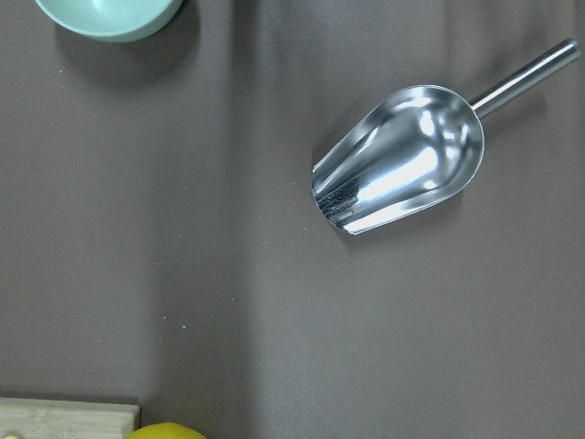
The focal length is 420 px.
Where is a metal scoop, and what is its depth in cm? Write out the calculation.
Position in the image: (415, 151)
Endpoints: (414, 87), (479, 163)
Apparent span = sqrt((479 - 414)^2 + (163 - 87)^2) = 100 px
True span ≈ 8.3 cm
Depth = focal length * true span / apparent span = 420 * 8.3 / 100 = 34.9 cm
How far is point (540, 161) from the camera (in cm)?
38.2
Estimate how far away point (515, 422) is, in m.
0.379
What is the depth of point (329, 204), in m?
0.375
